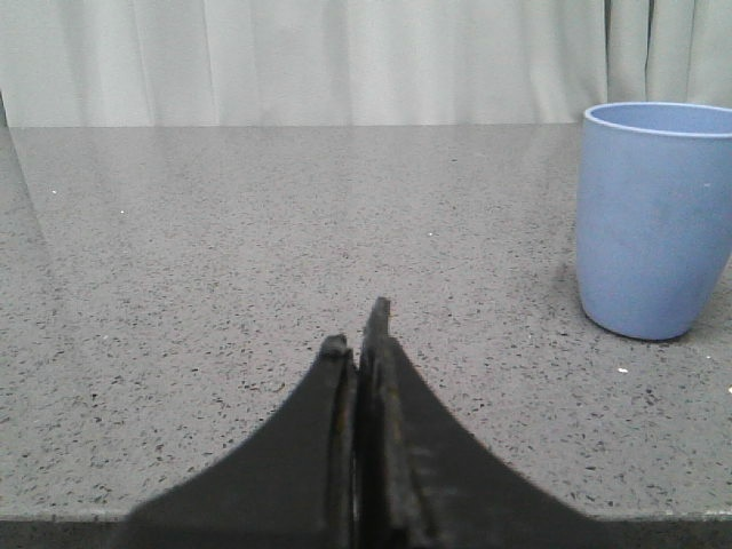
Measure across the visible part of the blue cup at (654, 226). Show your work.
Actual span ≈ 12.1 cm
Edges: (654, 103), (654, 339)
Apparent span = 339 - 103 = 236 px
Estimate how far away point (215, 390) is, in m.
0.249
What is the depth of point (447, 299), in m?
0.322
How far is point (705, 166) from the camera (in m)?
0.229
